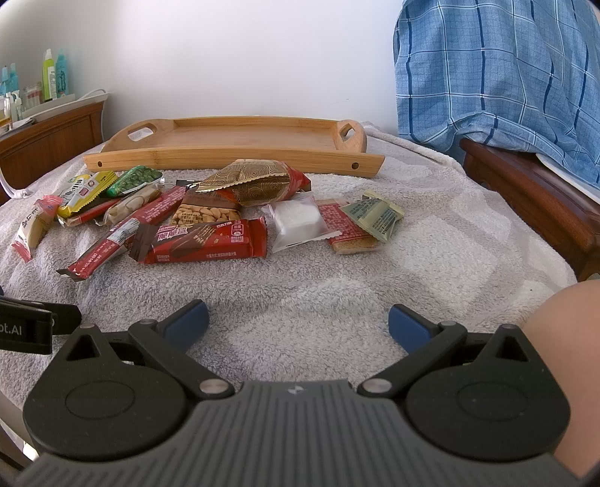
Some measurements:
Guess how far the surface at column 421, row 213 is from the lens. Measure in millimetres. From where the picture was taken, the surface at column 421, row 213 is about 240 millimetres away.
How far is the surface at column 73, row 319 from where the picture was taken in millimetres? In camera coordinates, the surface at column 73, row 319 has a depth of 125 millimetres.
When you look at this picture and think about how far things are from the camera, which would you say is nearer, the surface at column 216, row 194 or the surface at column 258, row 342? Comparing the surface at column 216, row 194 with the surface at column 258, row 342, the nearer to the camera is the surface at column 258, row 342.
From where the camera sits, does the surface at column 452, row 23 lie nearer than the surface at column 130, row 201? True or false? false
